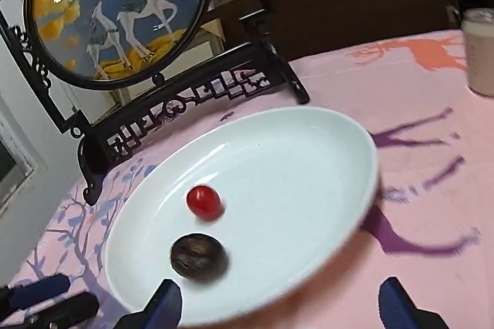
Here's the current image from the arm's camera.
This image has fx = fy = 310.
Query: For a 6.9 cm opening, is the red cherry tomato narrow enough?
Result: yep
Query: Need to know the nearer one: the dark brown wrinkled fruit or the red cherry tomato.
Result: The dark brown wrinkled fruit, I think.
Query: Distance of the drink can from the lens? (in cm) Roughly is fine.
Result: 24 cm from the camera.
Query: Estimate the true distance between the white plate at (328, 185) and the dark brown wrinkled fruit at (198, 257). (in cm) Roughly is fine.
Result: Approximately 12 cm.
